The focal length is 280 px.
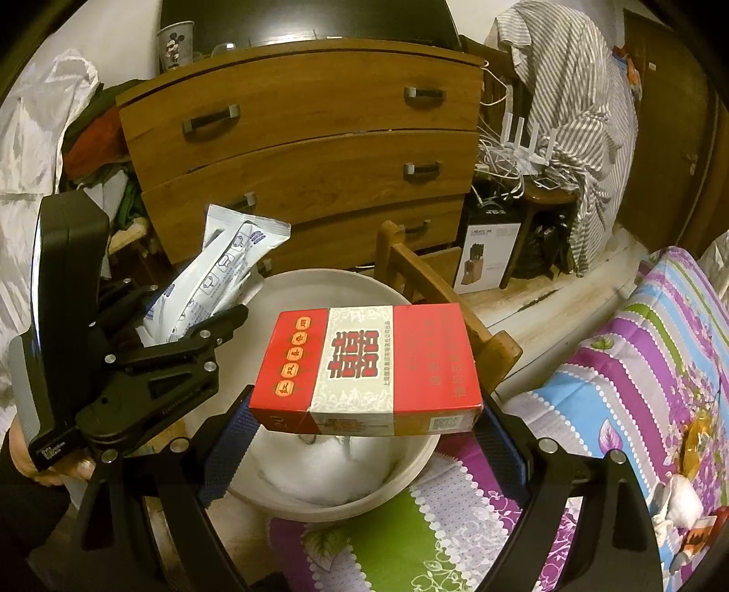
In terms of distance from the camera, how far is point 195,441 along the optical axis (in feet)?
0.238

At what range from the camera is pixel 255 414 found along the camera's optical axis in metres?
0.099

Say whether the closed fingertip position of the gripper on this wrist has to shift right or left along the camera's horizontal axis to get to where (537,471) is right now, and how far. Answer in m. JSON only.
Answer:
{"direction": "right", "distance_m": 0.052}

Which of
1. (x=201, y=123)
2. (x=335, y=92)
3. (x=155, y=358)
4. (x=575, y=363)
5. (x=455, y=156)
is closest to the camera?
(x=155, y=358)

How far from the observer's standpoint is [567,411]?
0.220m

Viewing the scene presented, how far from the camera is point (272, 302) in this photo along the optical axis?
0.313 meters

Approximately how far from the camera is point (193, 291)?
0.528 feet

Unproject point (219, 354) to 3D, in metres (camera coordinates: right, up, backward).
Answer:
(-0.161, -0.049, -0.281)

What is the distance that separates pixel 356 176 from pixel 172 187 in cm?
38.3

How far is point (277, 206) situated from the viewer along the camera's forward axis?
532 mm

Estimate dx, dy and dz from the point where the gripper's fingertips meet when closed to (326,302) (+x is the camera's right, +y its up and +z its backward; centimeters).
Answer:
(-4.6, 4.7, -20.3)

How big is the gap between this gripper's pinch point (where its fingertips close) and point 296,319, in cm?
4.6

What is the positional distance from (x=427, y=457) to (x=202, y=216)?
556mm

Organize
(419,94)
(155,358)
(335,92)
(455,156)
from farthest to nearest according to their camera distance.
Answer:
1. (455,156)
2. (419,94)
3. (335,92)
4. (155,358)

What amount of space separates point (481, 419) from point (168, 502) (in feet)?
0.347

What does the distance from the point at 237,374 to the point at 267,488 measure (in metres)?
0.143

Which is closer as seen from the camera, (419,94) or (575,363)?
(575,363)

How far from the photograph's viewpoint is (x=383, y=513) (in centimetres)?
18.2

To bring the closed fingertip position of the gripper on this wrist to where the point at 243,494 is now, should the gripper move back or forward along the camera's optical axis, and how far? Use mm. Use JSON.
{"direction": "forward", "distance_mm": 34}

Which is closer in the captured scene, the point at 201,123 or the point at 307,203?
the point at 201,123

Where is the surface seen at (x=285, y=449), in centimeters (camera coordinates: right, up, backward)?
(-10.1, -17.7, -32.0)

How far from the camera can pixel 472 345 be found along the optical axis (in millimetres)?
276

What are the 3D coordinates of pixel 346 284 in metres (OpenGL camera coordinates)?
(-0.020, 0.030, -0.313)

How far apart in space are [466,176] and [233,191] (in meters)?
0.580

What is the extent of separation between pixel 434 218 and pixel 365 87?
41.6 cm

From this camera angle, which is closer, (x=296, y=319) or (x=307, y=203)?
(x=296, y=319)

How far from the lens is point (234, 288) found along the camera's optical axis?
0.579 feet
